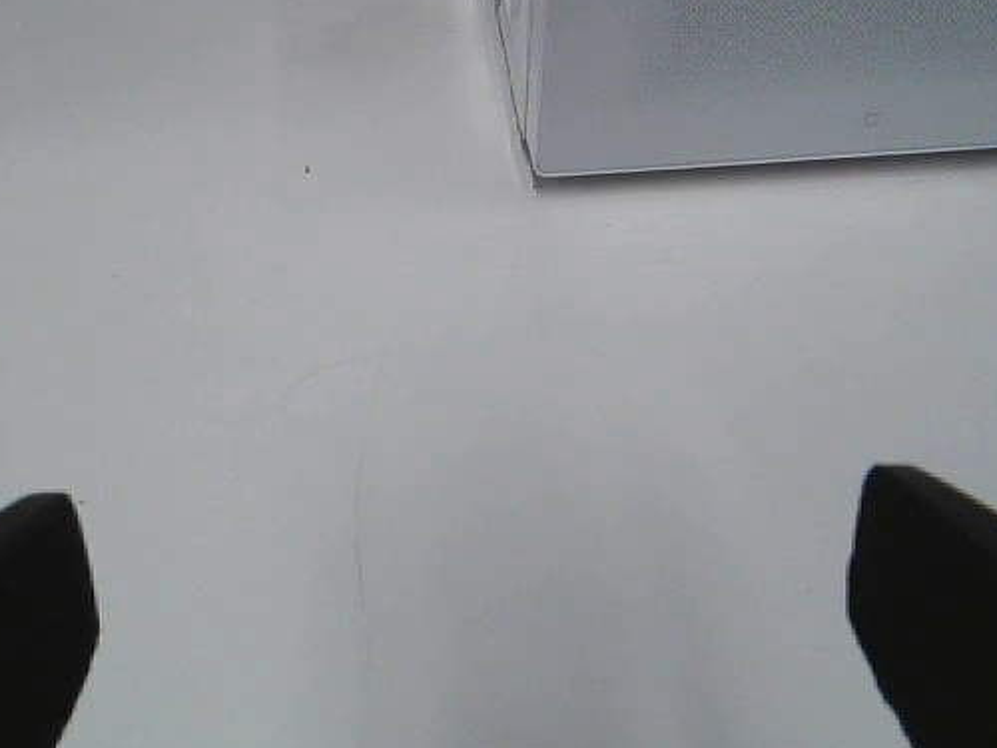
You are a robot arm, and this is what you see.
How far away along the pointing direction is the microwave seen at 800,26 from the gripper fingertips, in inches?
Still 15.4 inches.
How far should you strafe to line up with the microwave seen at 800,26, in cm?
It comes to 16.0 centimeters to the right.
